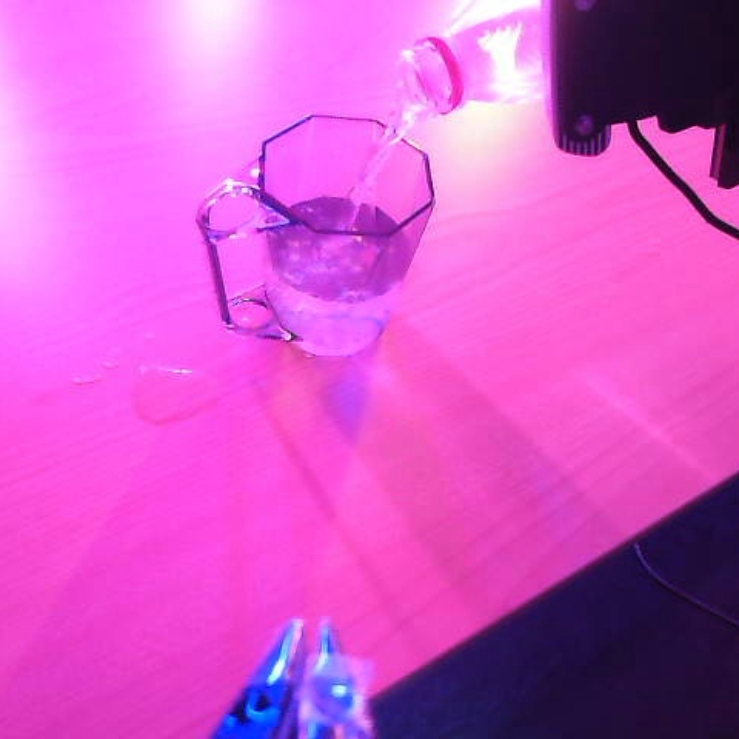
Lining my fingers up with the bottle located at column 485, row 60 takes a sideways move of 2.1 inches to the right.
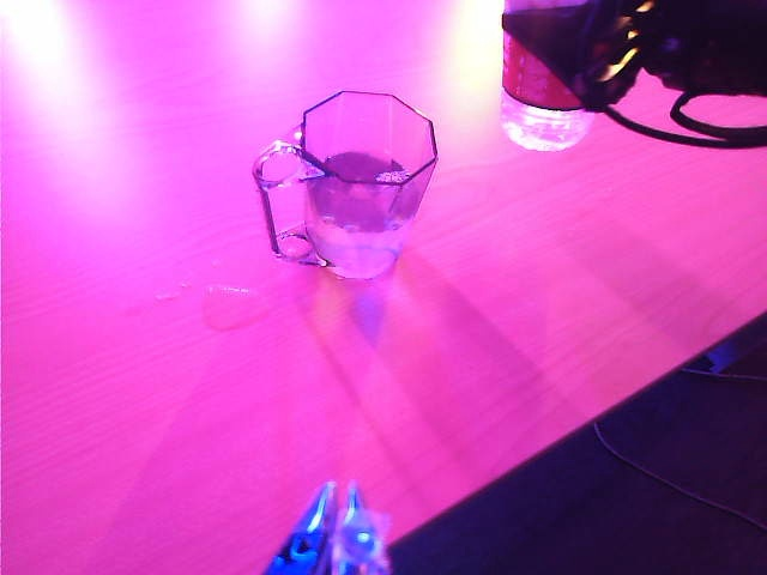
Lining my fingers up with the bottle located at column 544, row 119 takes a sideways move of 4.2 inches to the right.
